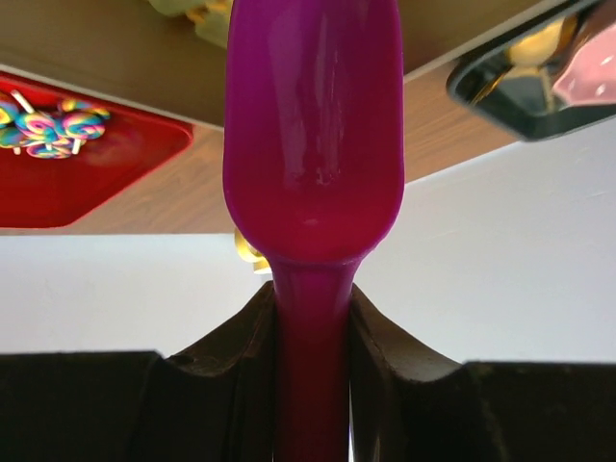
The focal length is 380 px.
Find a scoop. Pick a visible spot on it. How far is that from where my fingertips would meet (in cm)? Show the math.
Where the fingertips would meet: pixel (312, 282), depth ~ 14.9 cm
Scoop: pixel (313, 164), depth ~ 10.0 cm
Ahead = object depth - fingertip depth = 10.0 - 14.9 = -4.9 cm
Right of the fingertips ~ 0.1 cm
Down from the fingertips ~ -3.7 cm
Total distance = sqrt(ahead**2 + right**2 + down**2) = sqrt((-4.9)**2 + 0.1**2 + (-3.7)**2) = 6.1 cm
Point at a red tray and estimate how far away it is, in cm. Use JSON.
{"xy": [45, 192], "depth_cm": 26.6}
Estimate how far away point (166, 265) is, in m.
0.671
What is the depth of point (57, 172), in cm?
27.3
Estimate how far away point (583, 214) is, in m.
0.424
